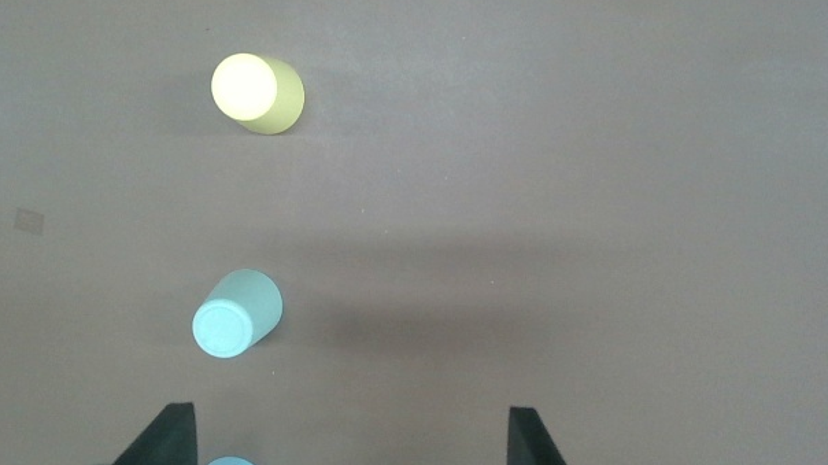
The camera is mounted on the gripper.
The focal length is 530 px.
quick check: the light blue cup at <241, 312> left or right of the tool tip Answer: Left, no doubt.
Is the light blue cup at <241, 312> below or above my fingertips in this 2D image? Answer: In the 2D image, the light blue cup at <241, 312> is above the fingertips.
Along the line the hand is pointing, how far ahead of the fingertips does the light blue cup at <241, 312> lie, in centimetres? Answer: 31.3 centimetres or so.
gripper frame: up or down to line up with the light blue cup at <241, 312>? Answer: Go down.
